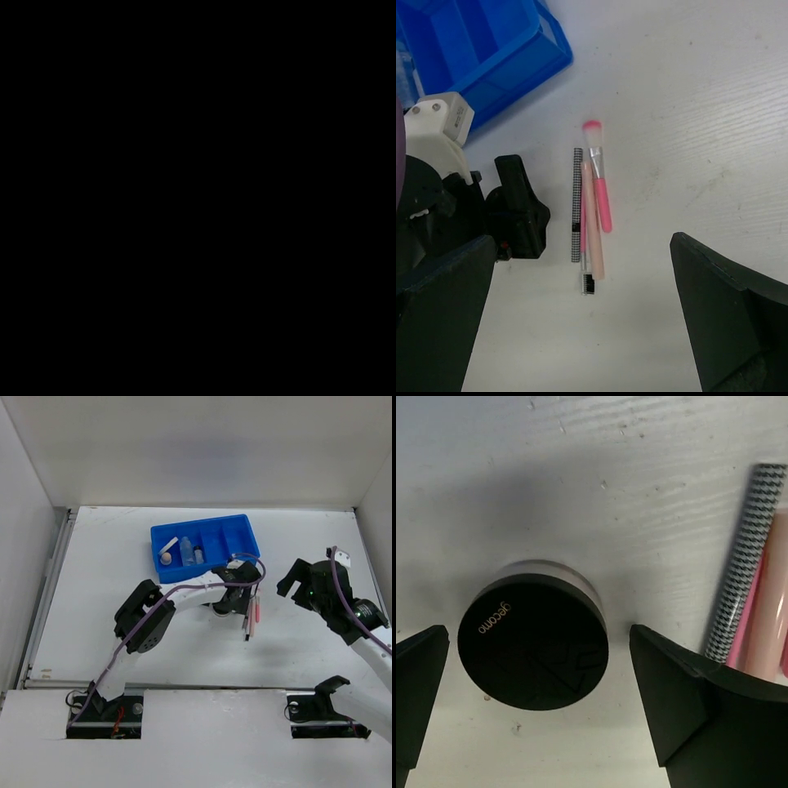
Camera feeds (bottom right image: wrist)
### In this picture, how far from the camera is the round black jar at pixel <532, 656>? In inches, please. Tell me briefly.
Close to 5.1 inches.

